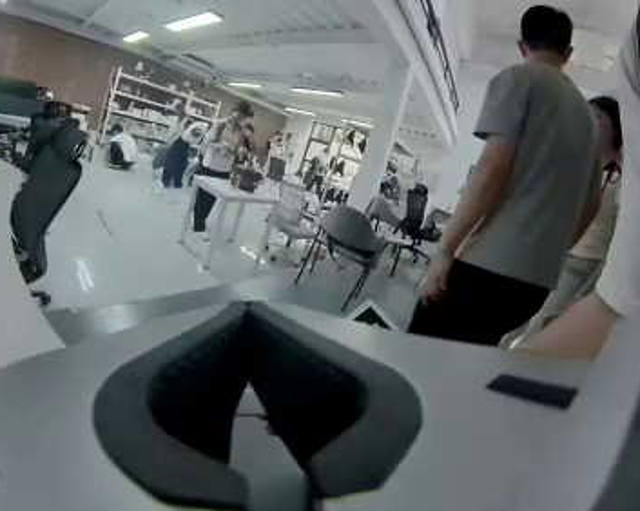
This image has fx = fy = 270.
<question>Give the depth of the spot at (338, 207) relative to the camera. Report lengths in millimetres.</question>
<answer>1920 millimetres.</answer>
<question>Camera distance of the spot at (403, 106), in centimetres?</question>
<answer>280.3 centimetres.</answer>
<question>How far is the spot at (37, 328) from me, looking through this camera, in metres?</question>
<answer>0.212 metres.</answer>
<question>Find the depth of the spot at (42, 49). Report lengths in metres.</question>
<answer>2.092 metres.</answer>
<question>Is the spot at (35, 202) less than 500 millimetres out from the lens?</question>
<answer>No.</answer>
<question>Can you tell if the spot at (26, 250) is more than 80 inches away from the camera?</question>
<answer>No.</answer>
